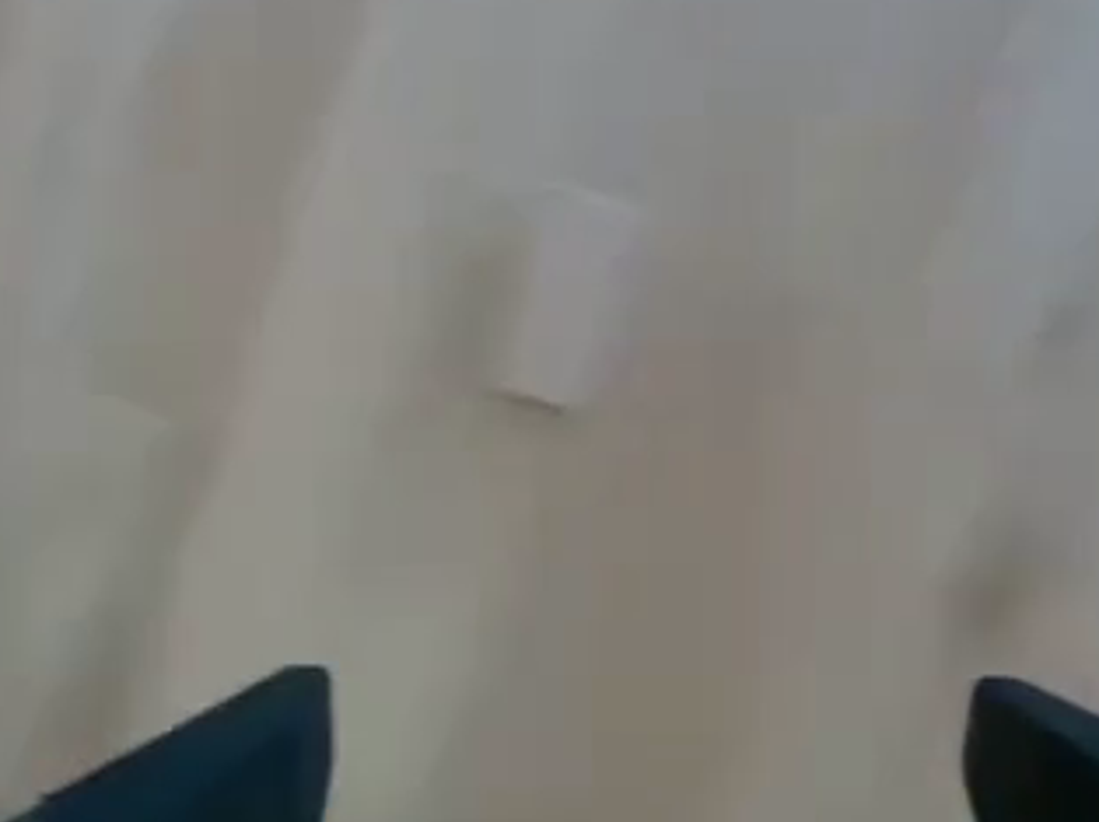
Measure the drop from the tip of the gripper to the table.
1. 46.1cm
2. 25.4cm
2
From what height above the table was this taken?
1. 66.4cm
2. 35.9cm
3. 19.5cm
2
